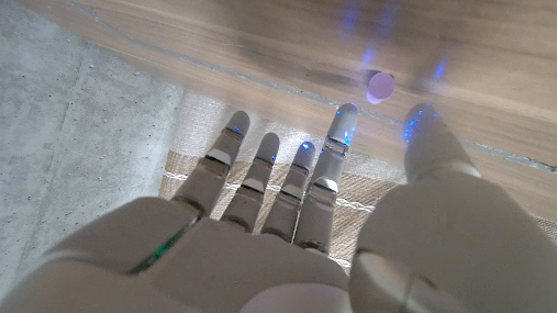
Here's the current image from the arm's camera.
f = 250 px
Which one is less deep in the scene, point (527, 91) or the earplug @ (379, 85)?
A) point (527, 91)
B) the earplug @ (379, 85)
A

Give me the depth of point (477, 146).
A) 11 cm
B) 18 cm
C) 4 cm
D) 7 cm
B

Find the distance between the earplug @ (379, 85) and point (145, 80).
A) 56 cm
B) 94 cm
A

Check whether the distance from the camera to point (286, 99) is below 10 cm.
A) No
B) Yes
A

